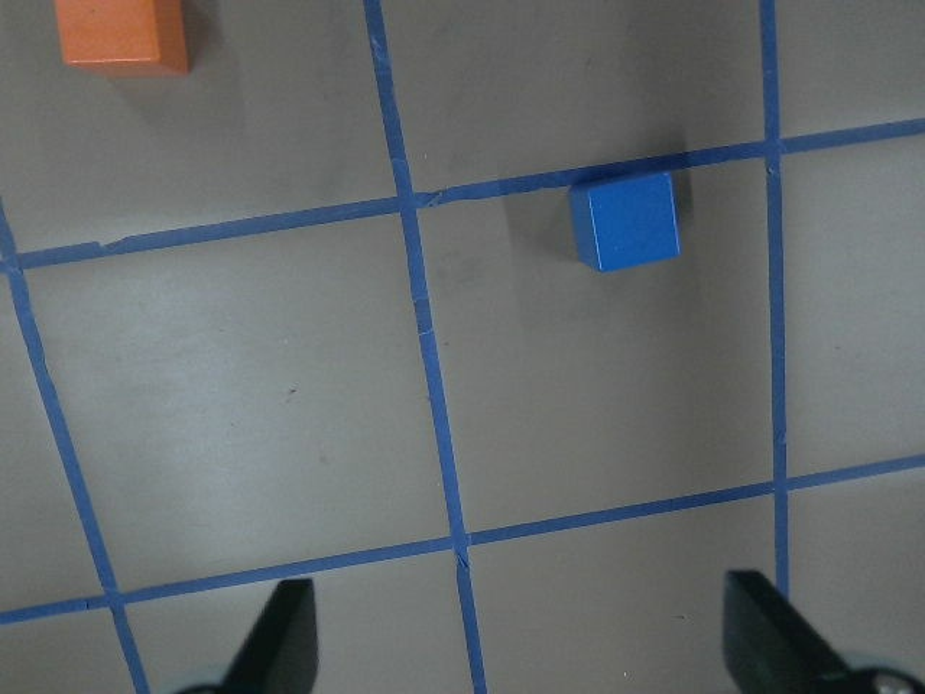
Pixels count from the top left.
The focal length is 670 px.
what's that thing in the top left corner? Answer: it's an orange block, partly cut off by the top edge of the photo.
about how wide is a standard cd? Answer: a standard cd is about 12 centimeters across.
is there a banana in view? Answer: no, there isn't
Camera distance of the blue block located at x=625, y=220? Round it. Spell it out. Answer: thirty-eight centimetres
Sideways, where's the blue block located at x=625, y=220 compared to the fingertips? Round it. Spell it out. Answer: right by eight centimetres
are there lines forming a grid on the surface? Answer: yes, there are
